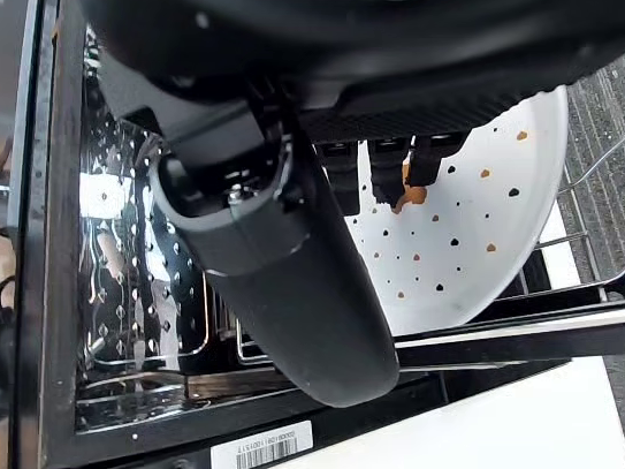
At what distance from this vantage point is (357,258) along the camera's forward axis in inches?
2.91

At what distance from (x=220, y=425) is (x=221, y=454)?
0.015 metres

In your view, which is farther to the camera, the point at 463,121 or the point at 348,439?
the point at 348,439

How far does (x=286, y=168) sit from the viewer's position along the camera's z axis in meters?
0.056

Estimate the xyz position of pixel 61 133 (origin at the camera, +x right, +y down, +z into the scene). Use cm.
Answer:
(-13.6, -5.4, 20.0)

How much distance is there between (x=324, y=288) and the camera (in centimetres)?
6.8

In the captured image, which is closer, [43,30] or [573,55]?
[573,55]

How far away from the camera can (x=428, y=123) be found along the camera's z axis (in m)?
0.071

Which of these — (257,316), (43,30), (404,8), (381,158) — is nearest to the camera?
(404,8)

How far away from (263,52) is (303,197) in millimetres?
21

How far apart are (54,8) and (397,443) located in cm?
36.1

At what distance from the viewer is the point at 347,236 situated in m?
0.071

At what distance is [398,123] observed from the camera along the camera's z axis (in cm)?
7.1

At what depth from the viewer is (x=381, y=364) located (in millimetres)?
86

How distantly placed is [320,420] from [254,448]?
1.90 inches

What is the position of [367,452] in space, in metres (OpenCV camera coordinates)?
(0.039, 0.155, 0.234)

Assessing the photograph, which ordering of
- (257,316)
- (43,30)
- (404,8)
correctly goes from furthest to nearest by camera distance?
(43,30) > (257,316) > (404,8)

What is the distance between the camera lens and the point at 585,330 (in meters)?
0.101

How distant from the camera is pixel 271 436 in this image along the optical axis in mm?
207

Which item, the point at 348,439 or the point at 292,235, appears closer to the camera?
the point at 292,235

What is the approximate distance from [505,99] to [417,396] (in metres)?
0.274

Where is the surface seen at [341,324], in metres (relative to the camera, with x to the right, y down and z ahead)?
(0.006, 0.020, 0.074)

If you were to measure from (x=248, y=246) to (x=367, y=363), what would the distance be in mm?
45
